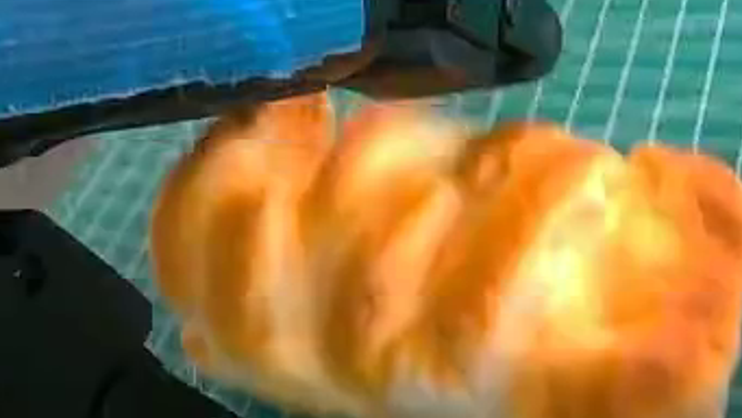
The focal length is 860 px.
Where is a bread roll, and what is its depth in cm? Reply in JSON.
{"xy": [523, 294], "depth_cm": 12.7}
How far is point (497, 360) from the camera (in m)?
0.128
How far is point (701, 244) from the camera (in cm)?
13.1
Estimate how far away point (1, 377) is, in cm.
7.9
